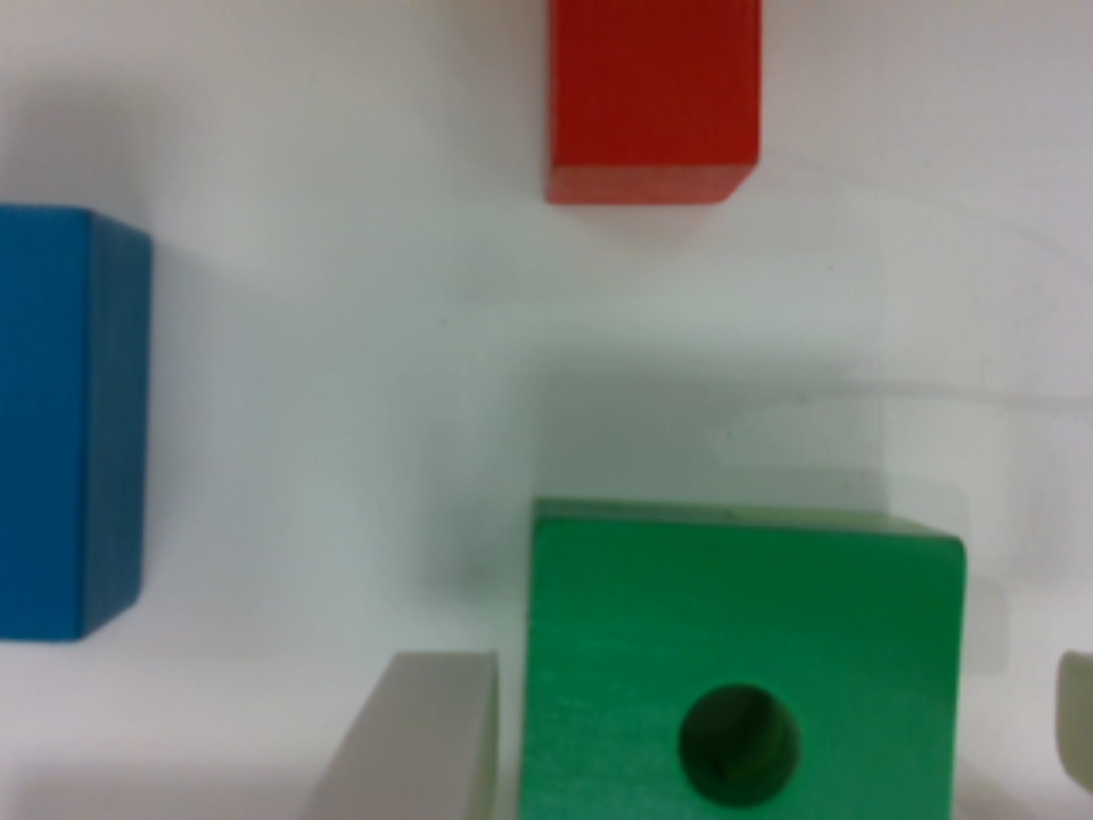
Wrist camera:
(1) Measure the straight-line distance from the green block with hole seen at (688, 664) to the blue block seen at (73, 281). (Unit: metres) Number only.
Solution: 0.095
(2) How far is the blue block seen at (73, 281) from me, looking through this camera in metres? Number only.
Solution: 0.138
